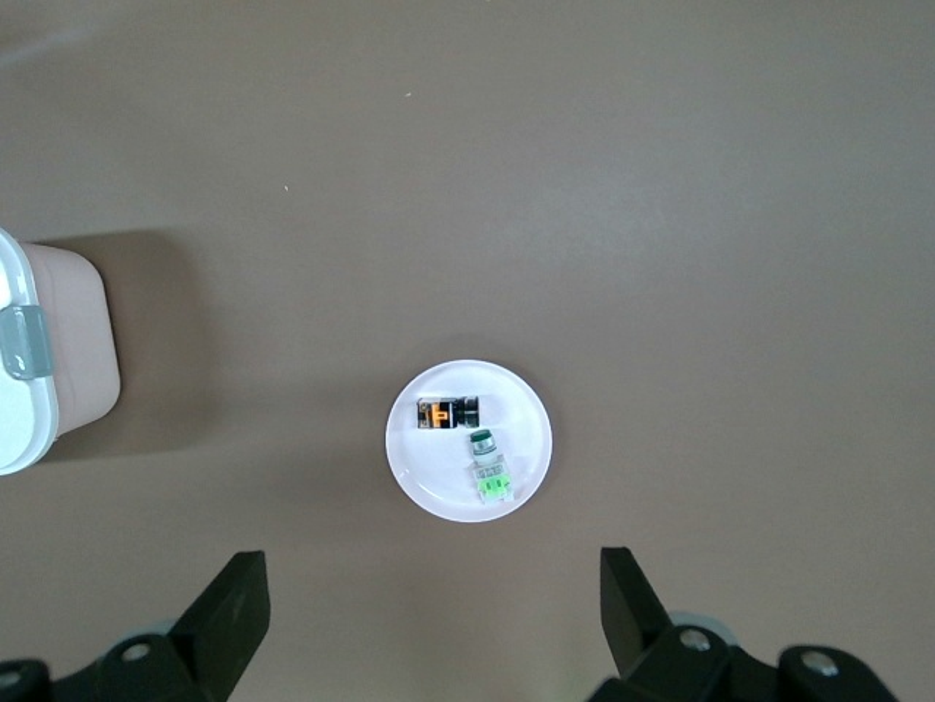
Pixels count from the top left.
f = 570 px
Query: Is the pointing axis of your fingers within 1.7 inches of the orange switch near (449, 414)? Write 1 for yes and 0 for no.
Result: 0
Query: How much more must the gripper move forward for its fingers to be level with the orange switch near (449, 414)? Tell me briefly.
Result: 17.3 inches from the fingertips.
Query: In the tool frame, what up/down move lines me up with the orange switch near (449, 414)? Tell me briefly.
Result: The gripper should go 2.2 inches down.
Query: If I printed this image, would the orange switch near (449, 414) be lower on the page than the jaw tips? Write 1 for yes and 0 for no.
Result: 0.
